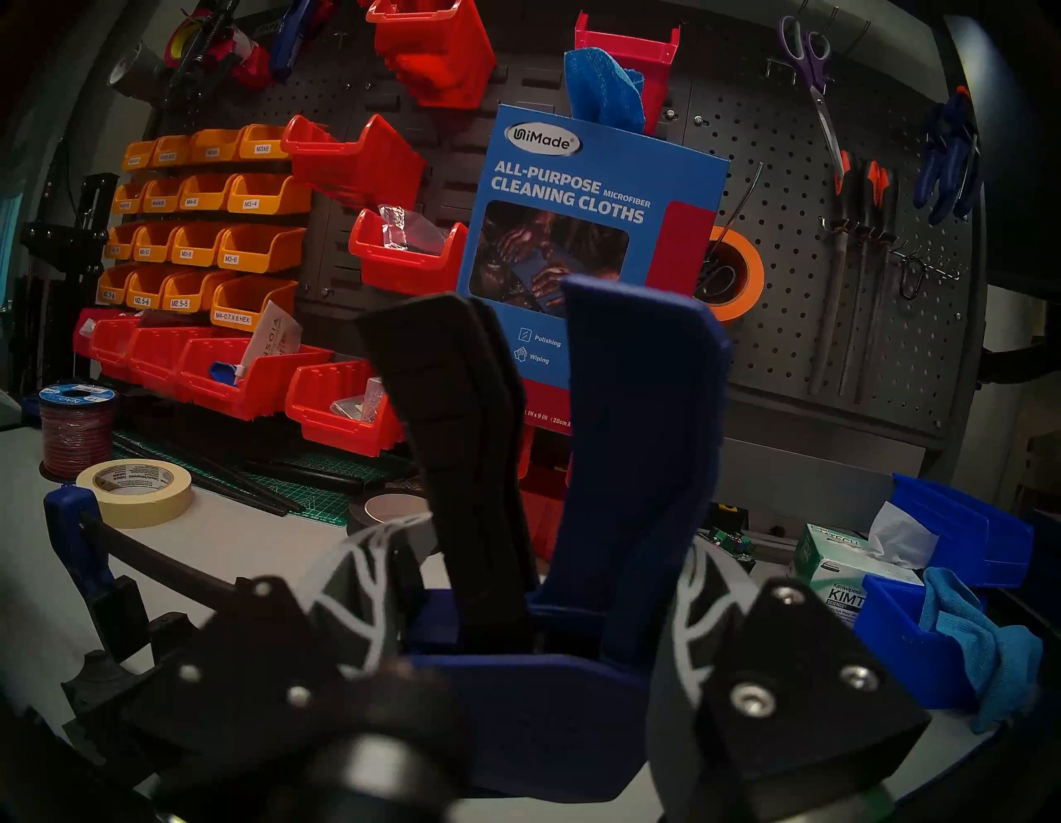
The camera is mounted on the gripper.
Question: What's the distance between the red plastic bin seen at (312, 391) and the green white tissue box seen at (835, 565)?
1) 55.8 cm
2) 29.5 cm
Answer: 1)

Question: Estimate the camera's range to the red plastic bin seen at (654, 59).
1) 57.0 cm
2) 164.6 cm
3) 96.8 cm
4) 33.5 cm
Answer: 4)

